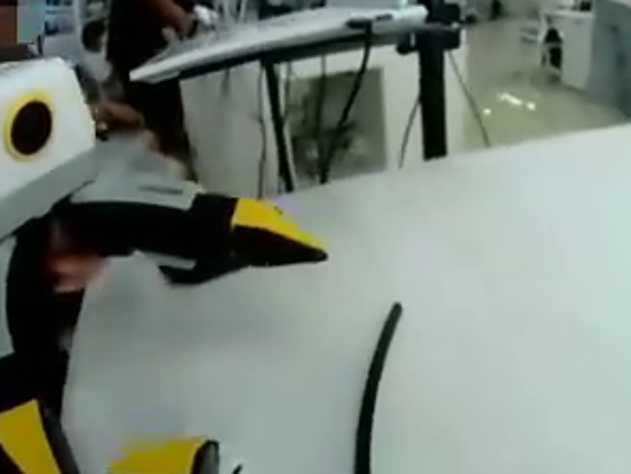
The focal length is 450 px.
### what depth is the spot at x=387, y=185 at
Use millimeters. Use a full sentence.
The z-distance from the camera to the spot at x=387, y=185 is 406 mm.

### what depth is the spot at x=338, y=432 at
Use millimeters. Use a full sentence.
The z-distance from the camera to the spot at x=338, y=432 is 191 mm.

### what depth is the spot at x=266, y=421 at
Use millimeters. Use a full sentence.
The z-distance from the camera to the spot at x=266, y=421 is 204 mm.

